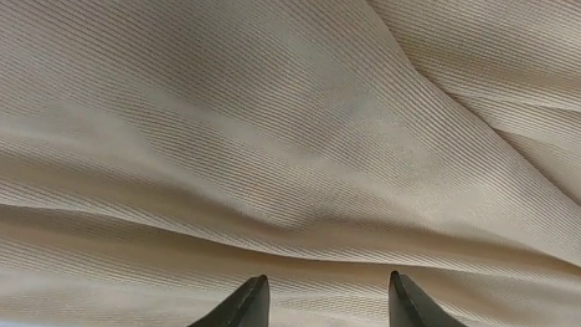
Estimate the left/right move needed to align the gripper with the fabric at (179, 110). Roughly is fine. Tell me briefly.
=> Maybe 4 cm to the left.
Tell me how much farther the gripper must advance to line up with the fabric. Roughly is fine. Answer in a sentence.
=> I'd say 3 cm.
